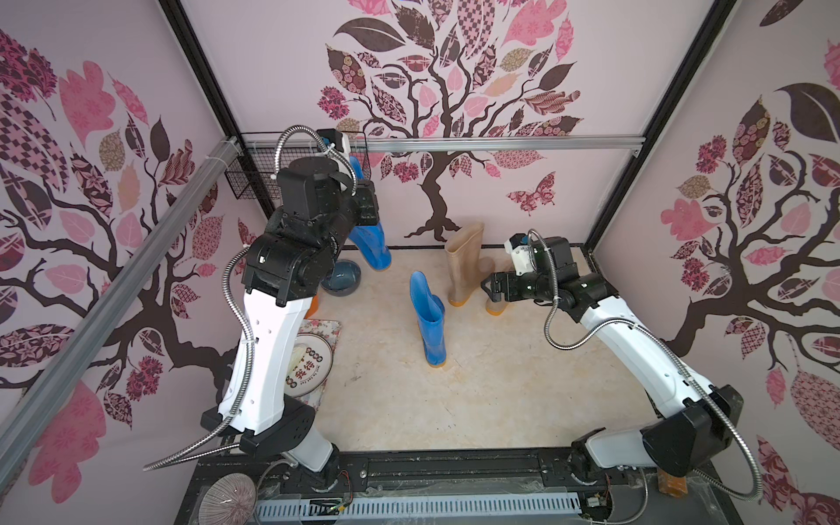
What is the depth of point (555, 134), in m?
0.952
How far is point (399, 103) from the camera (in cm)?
87.2
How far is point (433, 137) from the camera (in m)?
0.952
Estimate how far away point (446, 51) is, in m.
0.778
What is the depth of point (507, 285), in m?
0.678
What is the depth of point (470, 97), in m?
0.861
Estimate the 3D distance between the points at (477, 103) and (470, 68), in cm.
9.0
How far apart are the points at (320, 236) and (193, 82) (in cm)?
70.4
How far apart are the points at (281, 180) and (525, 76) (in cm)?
74.8
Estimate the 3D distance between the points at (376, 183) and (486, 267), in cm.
47.2
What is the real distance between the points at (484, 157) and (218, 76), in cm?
74.8
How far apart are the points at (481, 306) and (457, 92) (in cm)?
63.7
